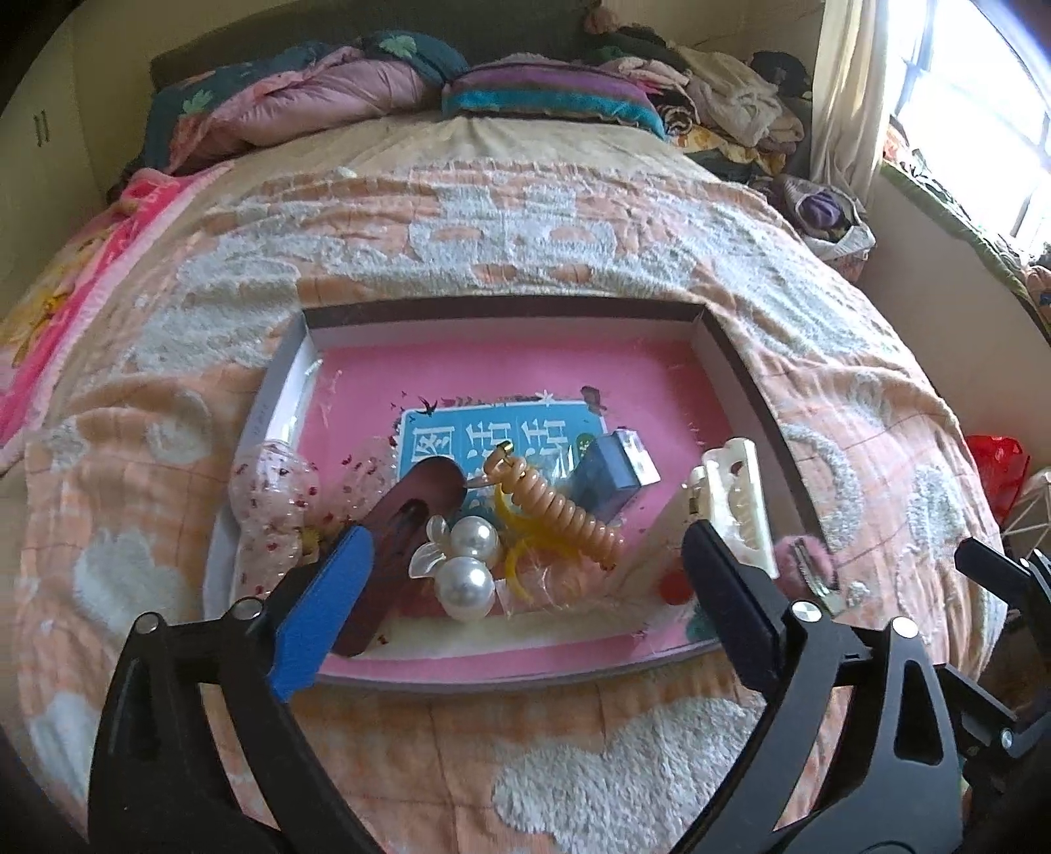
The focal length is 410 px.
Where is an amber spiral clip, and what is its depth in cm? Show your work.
Pixel: (519, 481)
Opposite edges: (489, 454), (617, 560)
Apparent size = sqrt((617 - 489)^2 + (560 - 454)^2) = 166 px
Real size ≈ 7.6 cm
Depth = focal length * real size / apparent size = 410 * 7.6 / 166 = 18.8 cm
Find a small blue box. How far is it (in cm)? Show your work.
Pixel: (615, 466)
Opposite edges: (587, 446), (631, 499)
Apparent size = sqrt((631 - 587)^2 + (499 - 446)^2) = 69 px
Real size ≈ 3.2 cm
Depth = focal length * real size / apparent size = 410 * 3.2 / 69 = 19.0 cm
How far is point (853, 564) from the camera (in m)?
0.19
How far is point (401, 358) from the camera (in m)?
0.27
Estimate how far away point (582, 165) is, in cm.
54.3
